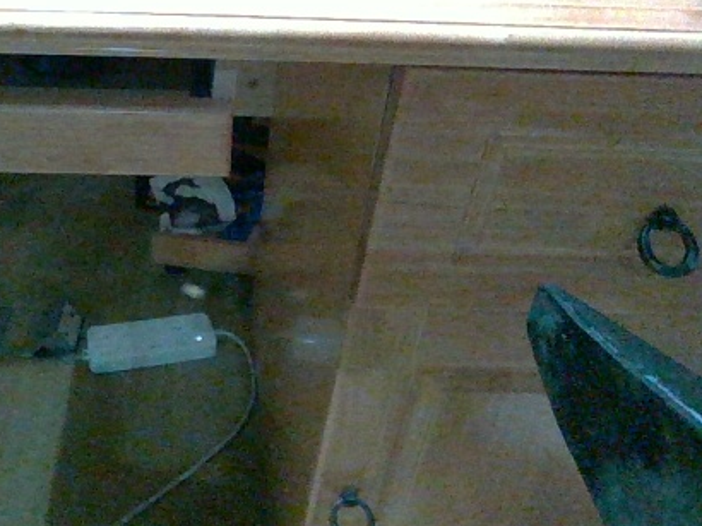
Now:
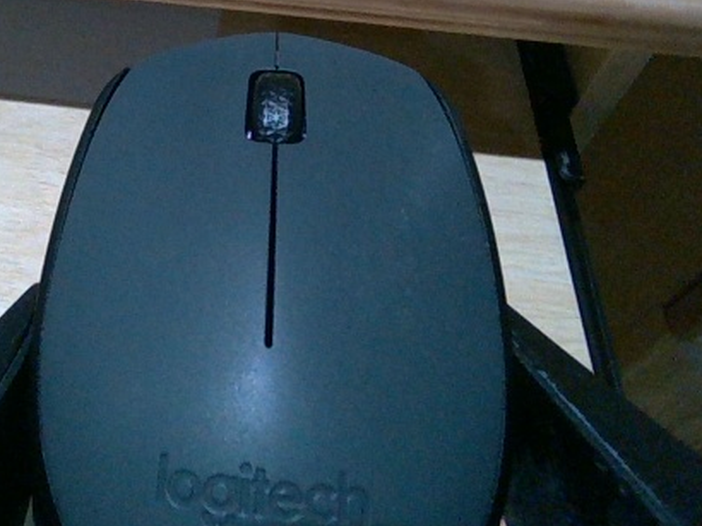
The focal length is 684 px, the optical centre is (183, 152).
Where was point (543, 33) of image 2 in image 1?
[145, 45]
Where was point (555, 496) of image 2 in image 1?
on the gripper
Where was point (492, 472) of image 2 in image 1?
on the gripper
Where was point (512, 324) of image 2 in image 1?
on the gripper
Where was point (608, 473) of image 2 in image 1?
on the gripper
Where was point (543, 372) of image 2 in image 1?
on the gripper
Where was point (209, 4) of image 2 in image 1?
out of view
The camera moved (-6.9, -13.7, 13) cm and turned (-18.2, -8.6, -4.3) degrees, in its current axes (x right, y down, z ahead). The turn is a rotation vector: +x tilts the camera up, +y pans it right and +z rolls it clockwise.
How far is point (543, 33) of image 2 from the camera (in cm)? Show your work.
In image 1: (145, 45)
Lens distortion: small
Without the rotation = (145, 45) rotated by (18.2, 8.6, 4.3) degrees = (268, -198)
Shift in x = 268 - 543 = -275 px
Pixels from centre = 268 - 183 = 85 px
Depth = (focal length * move right - pixels from centre * move ahead) / shift = (684 * (-6.9) - 85 * 13) / (-275) = (-4719.6 - 1105) / (-275) = -5824.6 / (-275) = 21.2 cm
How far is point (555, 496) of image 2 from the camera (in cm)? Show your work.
In image 1: it moves with the camera, so can't triangulate
Estimated depth: about 7.5 cm
